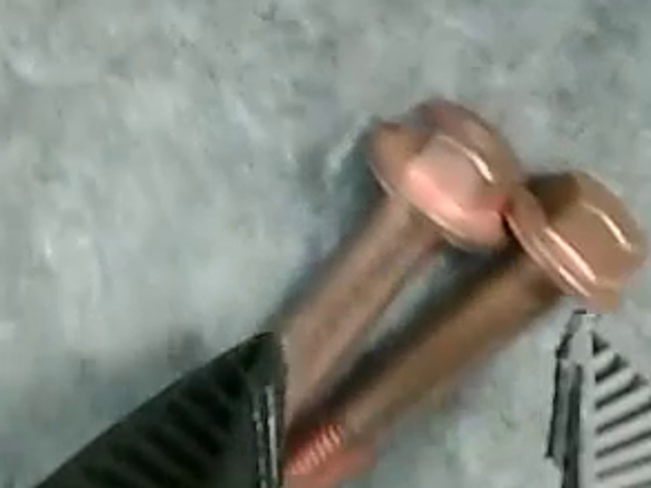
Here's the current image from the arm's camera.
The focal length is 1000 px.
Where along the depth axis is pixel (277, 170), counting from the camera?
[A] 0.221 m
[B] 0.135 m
[B] 0.135 m
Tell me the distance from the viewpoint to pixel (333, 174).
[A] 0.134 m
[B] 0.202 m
[A] 0.134 m
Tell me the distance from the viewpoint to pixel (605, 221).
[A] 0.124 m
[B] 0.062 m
[A] 0.124 m
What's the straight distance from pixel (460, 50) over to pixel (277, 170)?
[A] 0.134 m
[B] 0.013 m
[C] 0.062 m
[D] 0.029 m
[D] 0.029 m
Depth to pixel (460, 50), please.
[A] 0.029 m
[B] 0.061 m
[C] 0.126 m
[C] 0.126 m
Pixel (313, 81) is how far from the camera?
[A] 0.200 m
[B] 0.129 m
[B] 0.129 m
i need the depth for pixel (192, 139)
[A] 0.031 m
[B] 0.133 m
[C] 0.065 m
[B] 0.133 m
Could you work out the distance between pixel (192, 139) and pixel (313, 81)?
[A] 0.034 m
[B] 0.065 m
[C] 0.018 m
[C] 0.018 m
